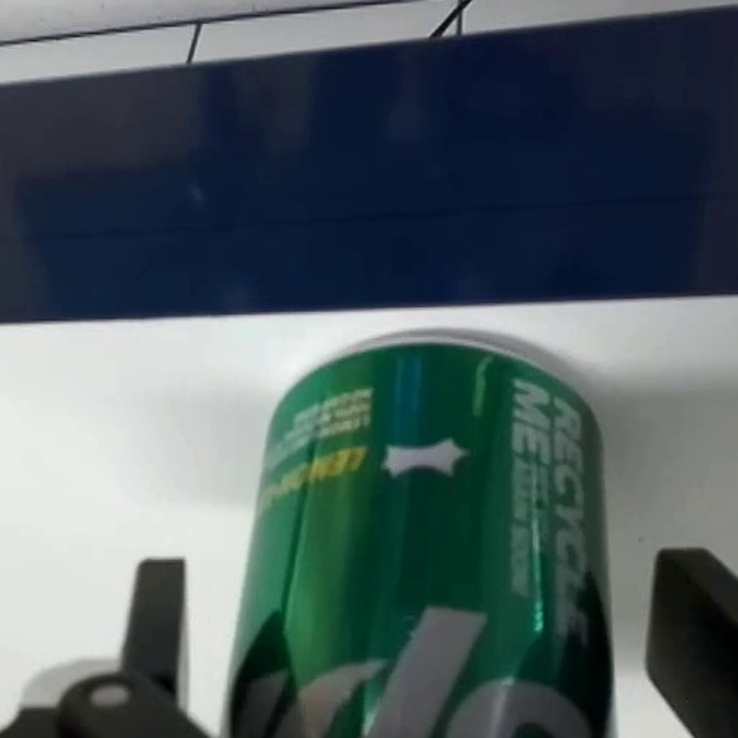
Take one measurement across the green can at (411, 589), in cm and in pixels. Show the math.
True size ≈ 5.3 cm
Endpoints: (244, 592), (607, 586)
Apparent size = sqrt((607 - 244)^2 + (592 - 586)^2) = 363 px
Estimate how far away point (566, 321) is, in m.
0.17
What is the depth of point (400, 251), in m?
0.18
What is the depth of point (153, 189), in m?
0.20
